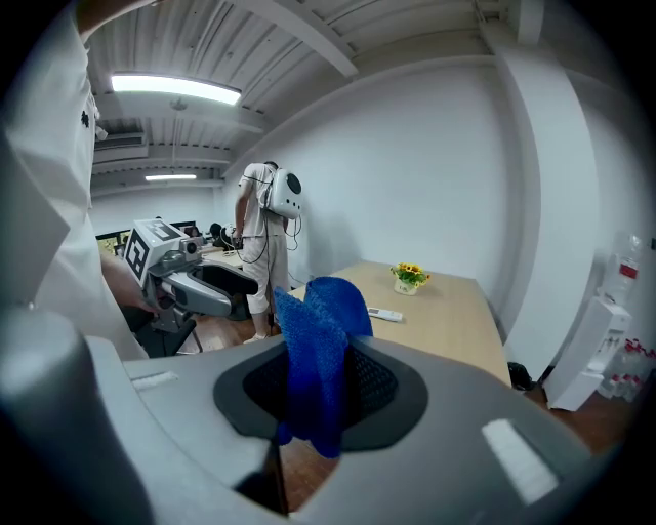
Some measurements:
<question>Say which is nearer to the lens: the point at column 404, row 132 or the point at column 366, row 156.</question>
<answer>The point at column 404, row 132</answer>
<question>What's nearer the camera in this picture, the point at column 309, row 204 or the point at column 217, row 151?</question>
<answer>The point at column 309, row 204</answer>
<question>nearer the camera? the point at column 222, row 140 or the point at column 382, row 125</question>
<answer>The point at column 382, row 125</answer>
<question>Straight-line distance, the point at column 404, row 132 to the point at column 309, row 204, in metres? No need to be exact.</question>
<answer>About 1.2m</answer>
<question>Say the depth of the point at column 221, row 203. In metres, please. No need to be exact.</question>
<answer>About 3.9m</answer>
